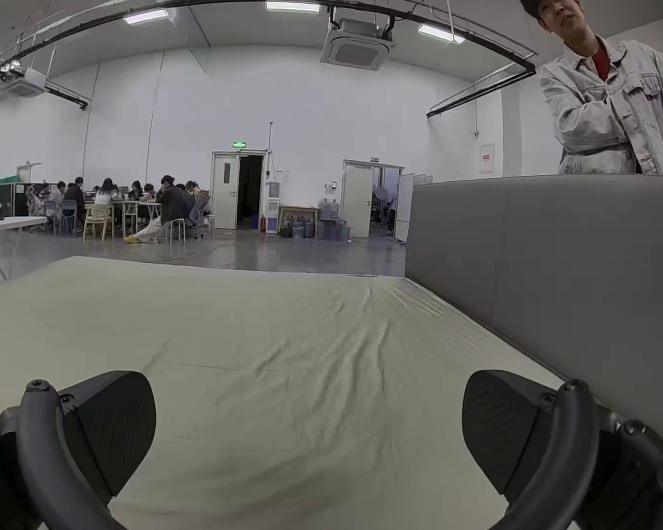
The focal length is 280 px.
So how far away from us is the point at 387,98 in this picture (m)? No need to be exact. 6.86
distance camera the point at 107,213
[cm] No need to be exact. 396
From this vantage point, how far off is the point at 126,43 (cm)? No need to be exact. 437
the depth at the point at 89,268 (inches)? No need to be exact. 40
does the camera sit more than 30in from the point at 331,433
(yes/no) No.
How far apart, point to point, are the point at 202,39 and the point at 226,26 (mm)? 782
